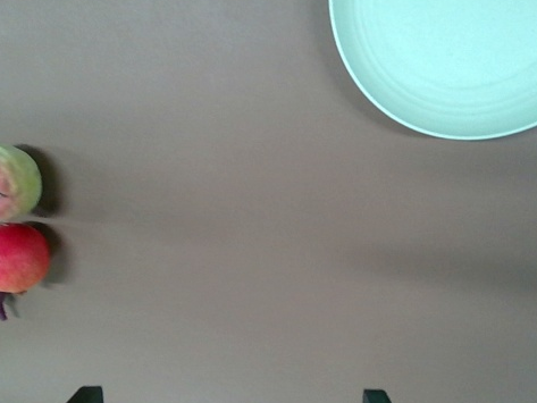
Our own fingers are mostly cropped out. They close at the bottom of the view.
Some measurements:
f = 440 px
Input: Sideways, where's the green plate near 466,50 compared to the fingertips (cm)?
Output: Right: 17.0 cm
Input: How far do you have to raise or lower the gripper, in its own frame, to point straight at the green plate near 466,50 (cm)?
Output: Up: 18.6 cm
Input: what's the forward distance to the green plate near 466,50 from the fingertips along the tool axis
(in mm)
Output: Around 201 mm
